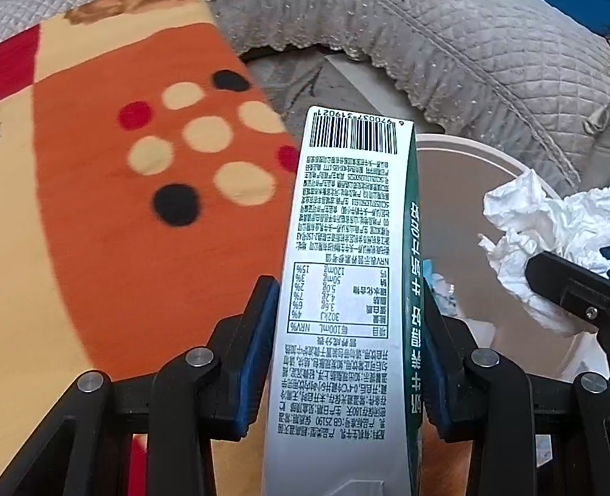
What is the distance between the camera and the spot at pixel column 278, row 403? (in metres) 0.079
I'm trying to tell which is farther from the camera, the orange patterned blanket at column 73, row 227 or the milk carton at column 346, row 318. orange patterned blanket
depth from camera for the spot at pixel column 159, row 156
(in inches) 8.8
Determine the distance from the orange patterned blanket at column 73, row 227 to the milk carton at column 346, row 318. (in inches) 7.5
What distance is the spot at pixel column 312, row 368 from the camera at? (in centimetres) 8.0
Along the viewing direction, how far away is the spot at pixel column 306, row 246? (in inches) 3.6
